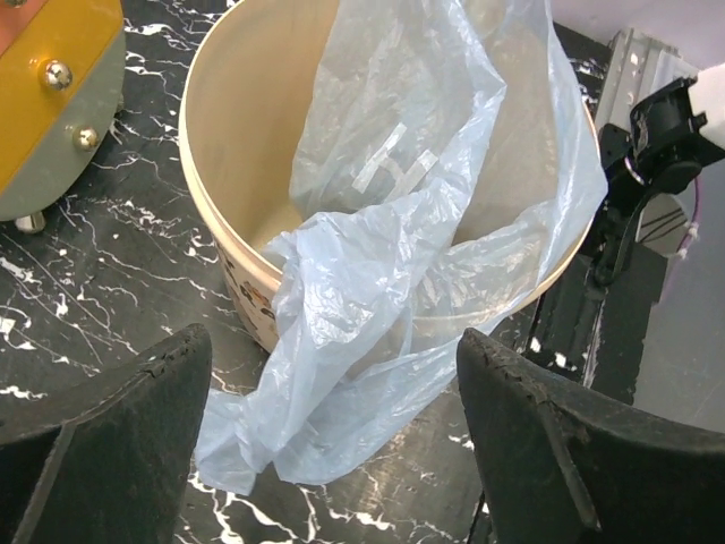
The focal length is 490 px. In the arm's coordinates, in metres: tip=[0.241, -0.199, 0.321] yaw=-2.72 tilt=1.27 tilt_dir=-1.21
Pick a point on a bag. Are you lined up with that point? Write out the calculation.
Bag: pixel (402, 272)
Where the gripper would land if it went straight down: (320, 352)
Gap right in the image ≈ 0.031 m
Gap up in the image ≈ 0.033 m
Image right, in the arm's axes = (cos(yaw), sin(yaw)) = (cos(-2.72), sin(-2.72)) = (-0.912, -0.409)
Image up, in the arm's axes = (-sin(yaw), cos(yaw)) = (0.409, -0.912)
Move = gap right × image right + gap up × image up = 0.031 × (-0.912, -0.409) + 0.033 × (0.409, -0.912) = (-0.015, -0.043) m
Goal = tip + move = (0.241, -0.199) + (-0.015, -0.043) = (0.226, -0.242) m
Distance to move = √((-0.015)² + (-0.043)²) = 0.046 m
Lined up (within 0.02 m)? 0.046 ≥ 0.02, so no
